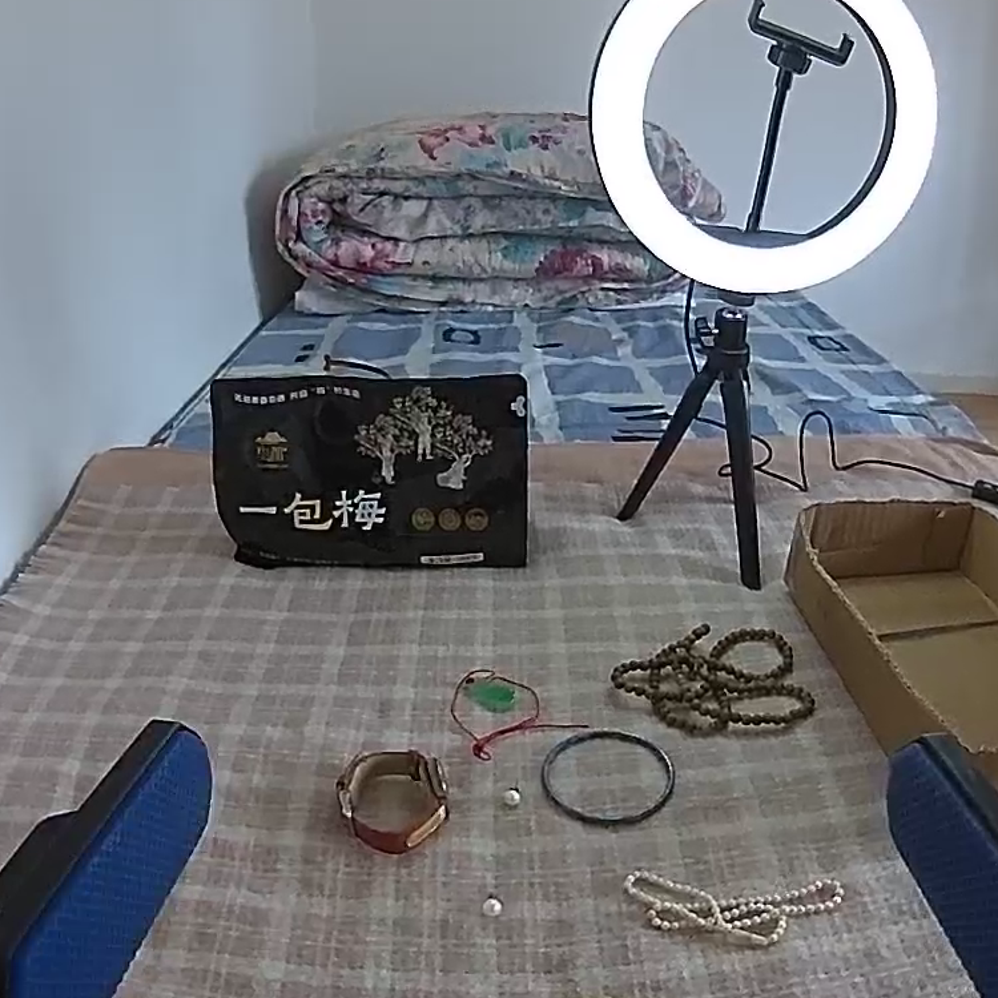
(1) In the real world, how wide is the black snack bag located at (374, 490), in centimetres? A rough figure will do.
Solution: 14 cm
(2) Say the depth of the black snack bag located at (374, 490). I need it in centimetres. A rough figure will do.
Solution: 60 cm
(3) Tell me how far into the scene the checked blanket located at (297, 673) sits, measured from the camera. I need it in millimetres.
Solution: 497 mm
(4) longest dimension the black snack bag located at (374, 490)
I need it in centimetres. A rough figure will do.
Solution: 24 cm
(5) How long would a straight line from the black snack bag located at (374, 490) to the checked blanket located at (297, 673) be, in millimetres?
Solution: 156 mm
